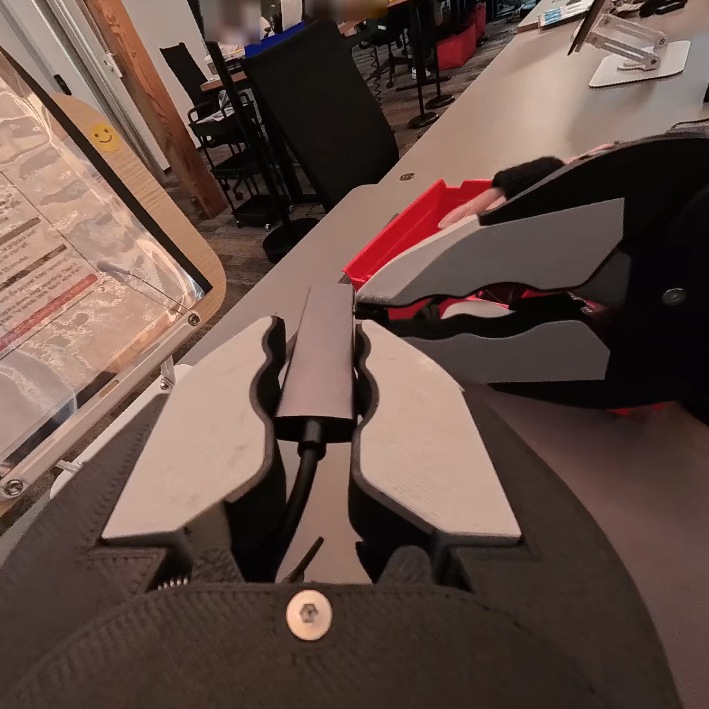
**Question:** Estimate how far from the lens the point at (607,426) is.
**Answer:** Roughly 34.4 cm.

**Question:** So how far away from us is the point at (689,168) in this picture?
**Answer:** Roughly 11.7 cm.

**Question:** depth of the point at (197,656)
**Answer:** Roughly 4.5 cm.

**Question:** need distance the point at (325,557) to the point at (625,138)
**Answer:** Roughly 86.8 cm.

**Question:** the point at (325,557) further from lens than the point at (625,138)
(Y/N)
**Answer:** N.

**Question:** what depth is the point at (307,434) at
**Answer:** Roughly 9.9 cm.

**Question:** Need depth of the point at (82,42) from the camera.
**Answer:** Roughly 331.8 cm.

**Question:** I need the actual distance from the point at (607,426) to the point at (689,168), not the on-screen one.
**Answer:** Roughly 27.9 cm.

